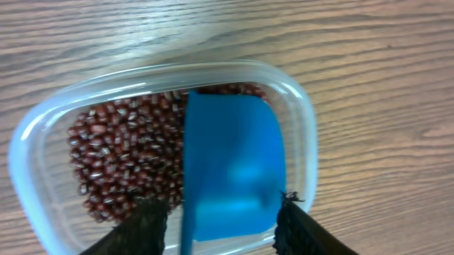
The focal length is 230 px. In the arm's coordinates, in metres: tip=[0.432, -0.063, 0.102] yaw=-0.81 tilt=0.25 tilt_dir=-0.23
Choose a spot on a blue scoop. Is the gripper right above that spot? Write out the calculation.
Blue scoop: at (234, 162)
Going straight down, the gripper lands at: (214, 179)
Gap right in the image ~ 0.011 m
Gap up in the image ~ 0.007 m
Image right, in the arm's axes = (cos(yaw), sin(yaw)) = (cos(-0.81), sin(-0.81)) = (0.689, -0.724)
Image up, in the arm's axes = (-sin(yaw), cos(yaw)) = (0.724, 0.689)
Move = gap right * image right + gap up * image up = 0.011 * (0.689, -0.724) + 0.007 * (0.724, 0.689) = (0.013, -0.003) m
Target = tip + move = (0.432, -0.063) + (0.013, -0.003) = (0.445, -0.066) m
Length of the move = sqrt(0.013**2 + (-0.003)**2) = 0.013 m
Lined up (within 0.02 m)? 0.013 < 0.02, so yes
